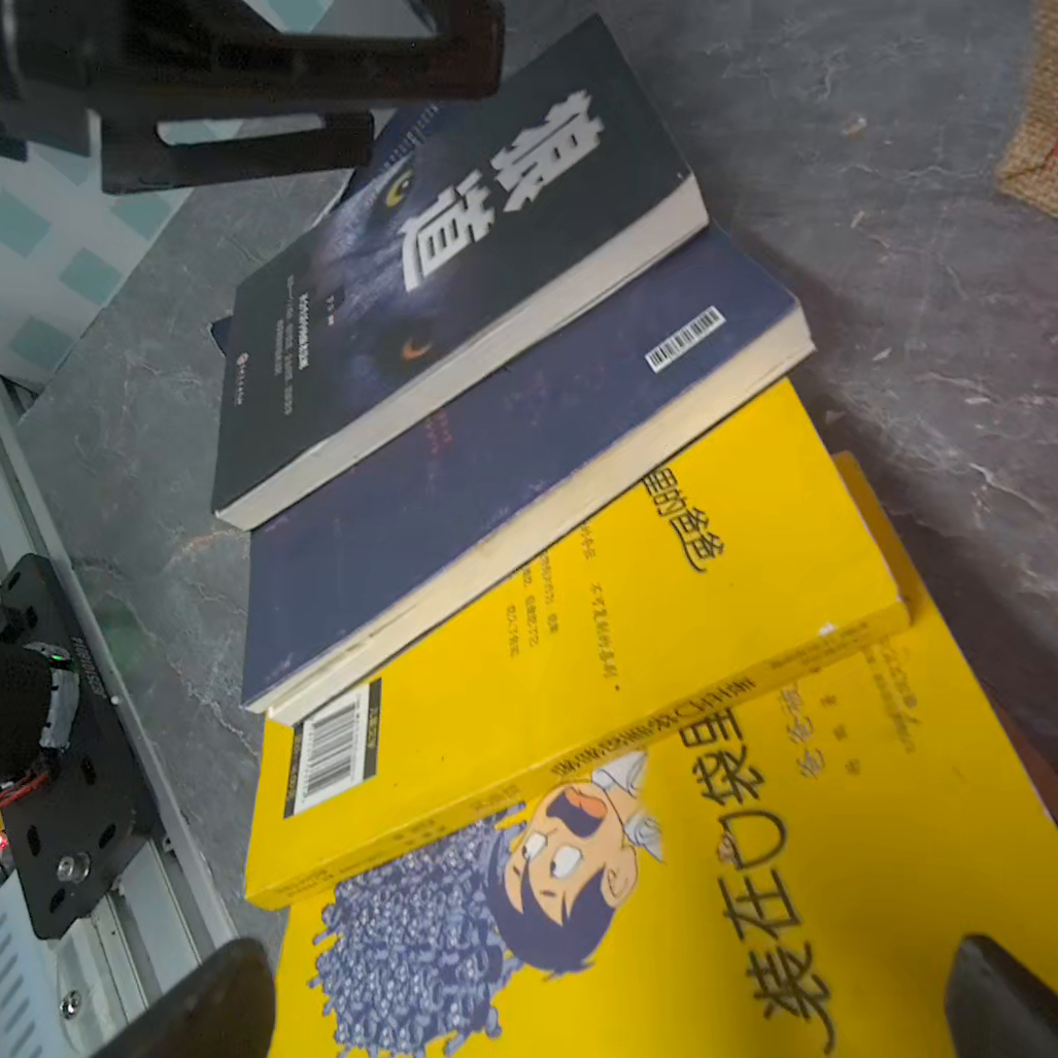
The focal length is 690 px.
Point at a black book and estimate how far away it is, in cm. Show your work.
Location: (544, 195)
Edges: (220, 417), (657, 116)
Span in pixels = √((657 - 220)² + (417 - 116)²) = 531 px
Physical span ≈ 21.4 cm
Depth = focal length · physical span / span in pixels = 690 · 21.4 / 531 = 27.8 cm
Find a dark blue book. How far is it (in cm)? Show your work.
Location: (373, 559)
Edges: (246, 646), (783, 288)
Span in pixels = √((783 - 246)² + (646 - 288)²) = 645 px
Physical span ≈ 20.9 cm
Depth = focal length · physical span / span in pixels = 690 · 20.9 / 645 = 22.4 cm
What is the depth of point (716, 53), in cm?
29.9
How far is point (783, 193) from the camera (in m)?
0.263
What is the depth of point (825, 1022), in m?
0.132
